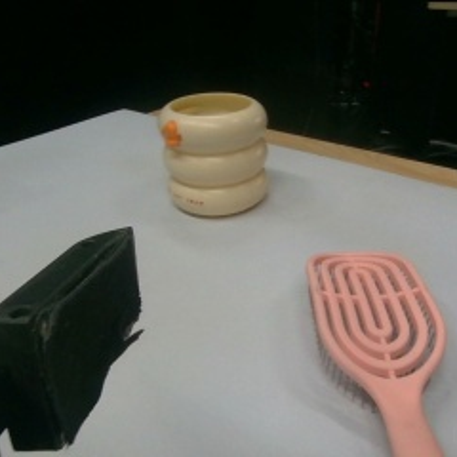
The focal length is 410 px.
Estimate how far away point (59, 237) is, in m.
0.38
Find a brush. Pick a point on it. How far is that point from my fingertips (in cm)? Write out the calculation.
Where the fingertips would meet: pixel (303, 260), depth: about 11.2 cm
Brush: pixel (379, 334), depth: about 22.9 cm
Forward = object depth - fingertip depth = 22.9 - 11.2 = 11.7 cm
Right of the fingertips: about 5.2 cm
Down from the fingertips: about 5.0 cm
Straight-line distance = sqrt(forward^2 + right^2 + down^2) = sqrt(11.7^2 + 5.2^2 + 5.0^2) = 13.7 cm
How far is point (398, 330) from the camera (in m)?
0.23
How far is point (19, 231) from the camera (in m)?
0.39
